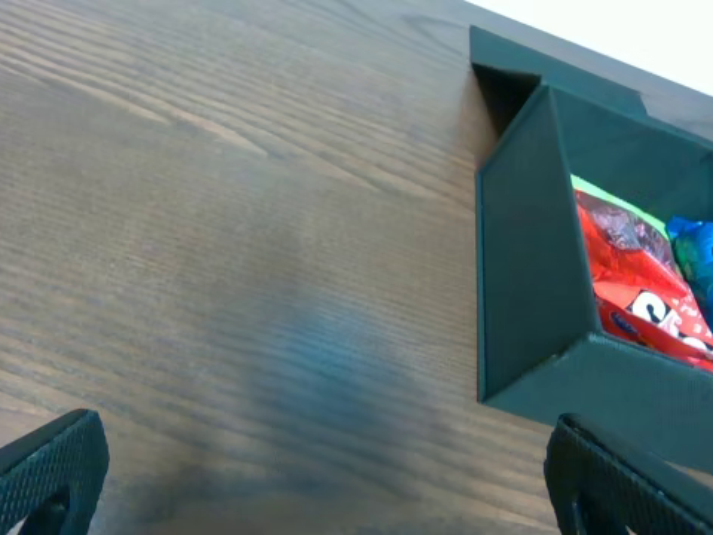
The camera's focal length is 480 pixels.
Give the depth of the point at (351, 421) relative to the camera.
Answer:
Approximately 21.8 centimeters.
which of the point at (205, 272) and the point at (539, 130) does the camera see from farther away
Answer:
The point at (539, 130).
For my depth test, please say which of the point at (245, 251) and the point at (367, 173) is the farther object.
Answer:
The point at (367, 173).
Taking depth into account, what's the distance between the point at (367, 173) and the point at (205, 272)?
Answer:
Approximately 13.4 centimeters.
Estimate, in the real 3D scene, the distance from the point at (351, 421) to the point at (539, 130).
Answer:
Approximately 19.8 centimeters.
